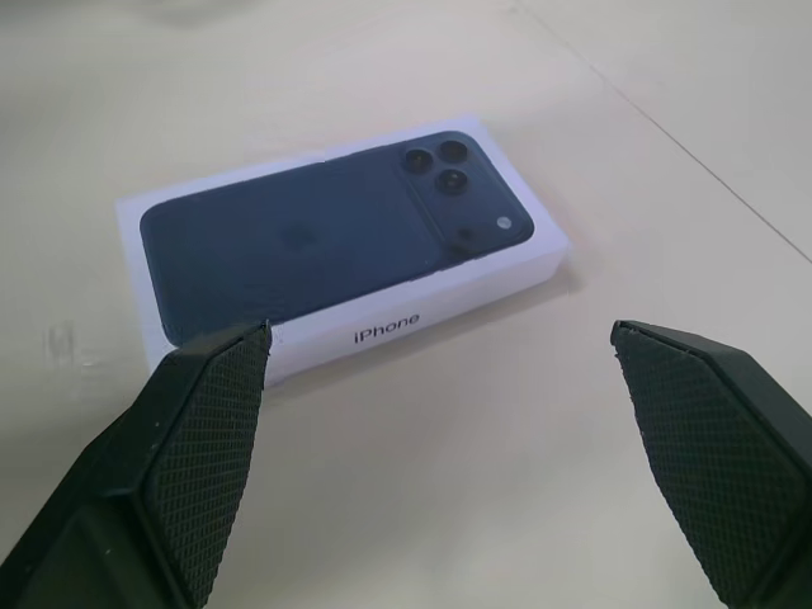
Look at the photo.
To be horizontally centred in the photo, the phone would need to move right.
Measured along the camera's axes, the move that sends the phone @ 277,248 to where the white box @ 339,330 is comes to 2.7 centimeters right, 3.3 centimeters down and 1.5 centimeters back.
